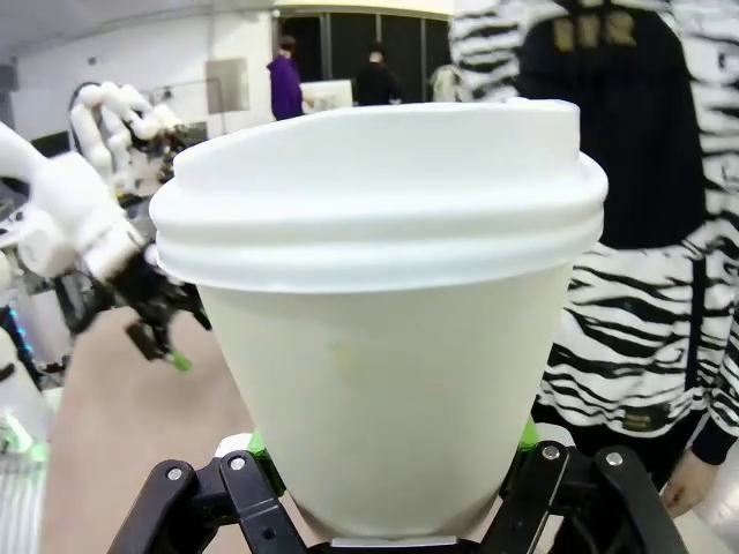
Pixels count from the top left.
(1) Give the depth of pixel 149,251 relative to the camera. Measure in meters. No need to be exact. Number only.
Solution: 0.49
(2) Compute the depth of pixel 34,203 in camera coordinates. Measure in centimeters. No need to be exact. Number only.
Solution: 43
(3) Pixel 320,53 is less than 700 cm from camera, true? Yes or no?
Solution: Yes
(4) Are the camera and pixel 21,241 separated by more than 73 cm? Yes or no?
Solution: No
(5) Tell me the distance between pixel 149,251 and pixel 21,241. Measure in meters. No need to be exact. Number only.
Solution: 0.20
